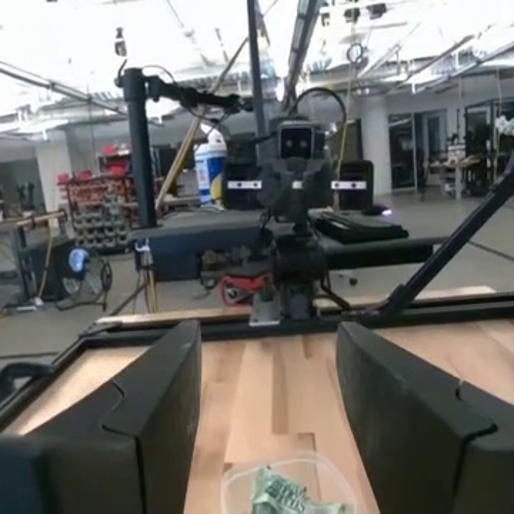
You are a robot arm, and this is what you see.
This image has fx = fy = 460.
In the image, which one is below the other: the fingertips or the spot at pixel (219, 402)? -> The spot at pixel (219, 402).
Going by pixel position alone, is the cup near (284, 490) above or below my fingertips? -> Below.
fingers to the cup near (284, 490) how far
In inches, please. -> 9.5 inches.
